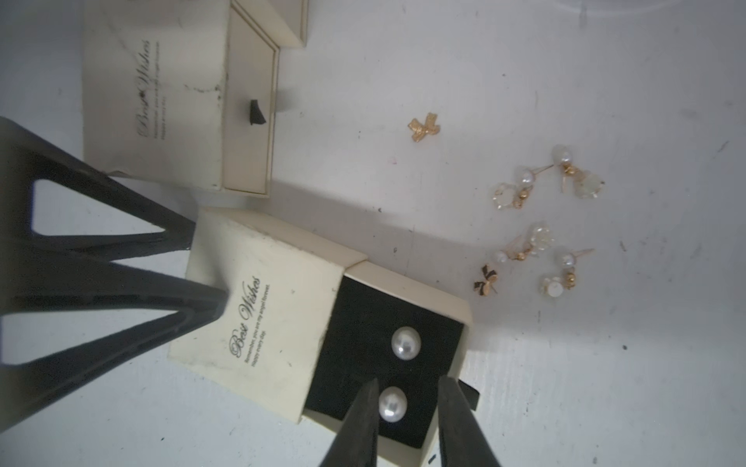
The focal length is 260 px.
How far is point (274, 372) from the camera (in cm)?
12.2
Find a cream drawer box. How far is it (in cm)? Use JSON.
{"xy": [180, 62], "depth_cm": 12.3}
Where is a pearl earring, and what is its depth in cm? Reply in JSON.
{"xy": [589, 183], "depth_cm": 13.2}
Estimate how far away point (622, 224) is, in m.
0.132
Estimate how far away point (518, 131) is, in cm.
13.6
